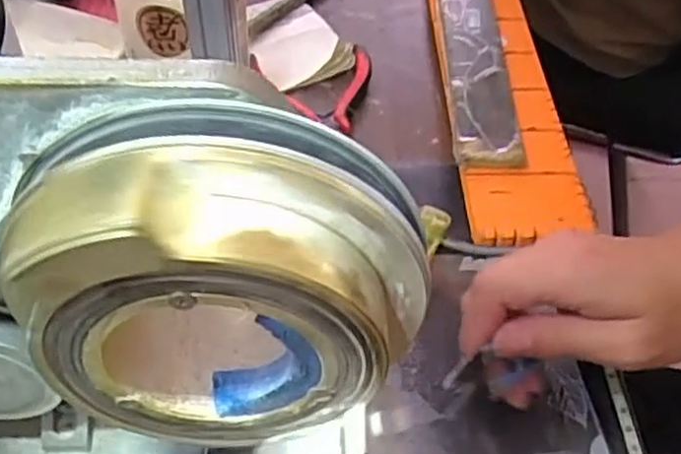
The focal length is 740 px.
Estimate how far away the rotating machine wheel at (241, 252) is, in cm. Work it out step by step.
Edges: (0, 268), (430, 268)
True size ≈ 12.0 cm
Apparent size = 430 − 0 = 430 px
Distance from the camera = focal length × true size ÷ apparent size = 740 × 12.0 ÷ 430 = 20.7 cm
